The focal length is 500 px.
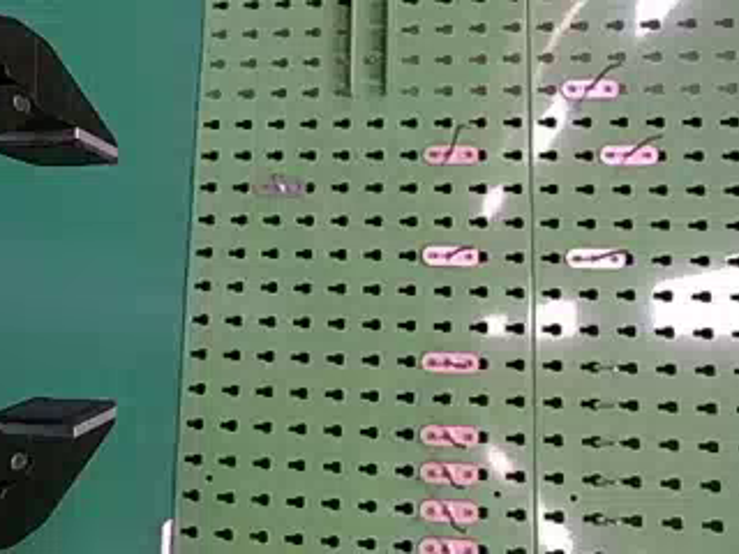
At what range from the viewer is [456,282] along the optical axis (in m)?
0.69

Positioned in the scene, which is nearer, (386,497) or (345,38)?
(386,497)

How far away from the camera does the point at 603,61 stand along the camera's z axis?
0.72m

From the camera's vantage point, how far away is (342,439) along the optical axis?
0.66m

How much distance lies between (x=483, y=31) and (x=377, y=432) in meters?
0.59

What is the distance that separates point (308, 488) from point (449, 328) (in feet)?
0.93

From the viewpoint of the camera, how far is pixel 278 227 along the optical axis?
697 mm

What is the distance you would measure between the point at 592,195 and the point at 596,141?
0.08 m

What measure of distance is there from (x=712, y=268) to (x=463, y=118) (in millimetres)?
384

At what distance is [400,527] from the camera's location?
647 mm

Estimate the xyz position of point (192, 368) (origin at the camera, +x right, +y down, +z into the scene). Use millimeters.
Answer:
(-243, 125, 664)

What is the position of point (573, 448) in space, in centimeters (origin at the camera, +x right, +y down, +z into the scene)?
(26.3, 22.3, 66.4)

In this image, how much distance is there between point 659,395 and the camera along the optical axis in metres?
0.67

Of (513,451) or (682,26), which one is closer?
(513,451)

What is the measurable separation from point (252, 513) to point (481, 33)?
0.74 meters

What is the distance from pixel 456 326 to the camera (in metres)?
0.68

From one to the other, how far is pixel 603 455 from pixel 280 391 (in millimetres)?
428

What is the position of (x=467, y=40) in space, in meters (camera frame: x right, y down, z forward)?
(0.139, -0.338, 0.725)

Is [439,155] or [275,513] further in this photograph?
[439,155]

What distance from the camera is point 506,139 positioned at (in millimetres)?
711

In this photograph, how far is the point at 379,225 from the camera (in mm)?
722
